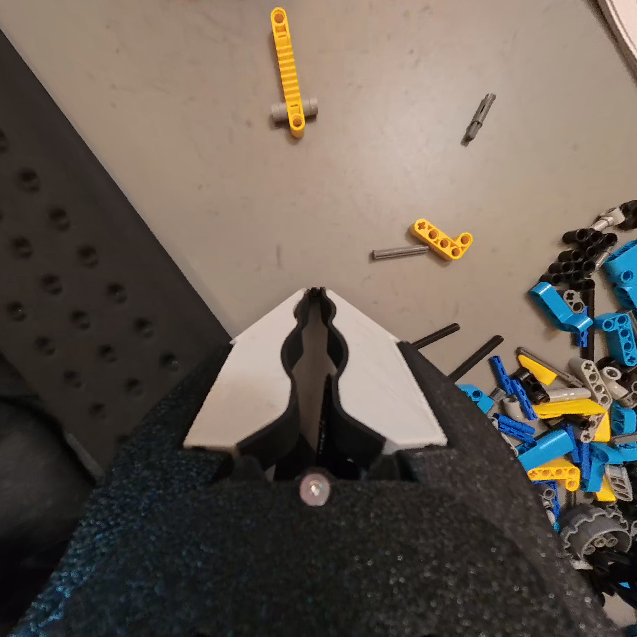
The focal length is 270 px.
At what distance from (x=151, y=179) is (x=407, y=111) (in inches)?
5.71

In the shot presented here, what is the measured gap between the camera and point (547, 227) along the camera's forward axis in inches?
6.02

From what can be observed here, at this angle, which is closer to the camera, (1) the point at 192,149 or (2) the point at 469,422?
(2) the point at 469,422

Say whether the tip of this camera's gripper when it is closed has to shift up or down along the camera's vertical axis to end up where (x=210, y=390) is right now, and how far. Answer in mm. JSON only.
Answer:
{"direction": "down", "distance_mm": 36}

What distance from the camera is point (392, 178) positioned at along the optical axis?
14.9 centimetres

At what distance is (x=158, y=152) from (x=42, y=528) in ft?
0.918

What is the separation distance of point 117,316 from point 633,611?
0.377 meters

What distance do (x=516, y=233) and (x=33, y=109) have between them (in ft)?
0.848

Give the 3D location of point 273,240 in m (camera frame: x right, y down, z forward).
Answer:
(-0.026, -0.045, 0.153)

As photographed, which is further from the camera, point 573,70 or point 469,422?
point 573,70

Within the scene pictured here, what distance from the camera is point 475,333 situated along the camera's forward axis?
0.524 ft

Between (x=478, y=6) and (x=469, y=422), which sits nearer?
(x=469, y=422)

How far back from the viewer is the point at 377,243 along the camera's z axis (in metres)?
0.153

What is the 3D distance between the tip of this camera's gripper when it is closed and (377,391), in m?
0.086

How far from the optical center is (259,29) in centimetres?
14.0

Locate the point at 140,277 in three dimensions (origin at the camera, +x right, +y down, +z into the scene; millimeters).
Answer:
(-90, -21, 135)

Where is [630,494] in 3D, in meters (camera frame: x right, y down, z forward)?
(0.182, 0.103, 0.156)

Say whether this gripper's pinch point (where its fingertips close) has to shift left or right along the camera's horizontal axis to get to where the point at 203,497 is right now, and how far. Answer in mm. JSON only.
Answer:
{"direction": "left", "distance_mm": 21}

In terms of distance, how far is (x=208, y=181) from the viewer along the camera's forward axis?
148 mm

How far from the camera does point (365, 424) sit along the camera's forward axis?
6.8 centimetres

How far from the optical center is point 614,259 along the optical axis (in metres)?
0.149

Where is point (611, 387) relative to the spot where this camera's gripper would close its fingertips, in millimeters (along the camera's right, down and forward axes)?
(171, 55, 3)

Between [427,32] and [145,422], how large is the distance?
0.217m

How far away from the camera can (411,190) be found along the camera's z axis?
150 millimetres

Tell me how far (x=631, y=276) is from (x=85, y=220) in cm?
29.1
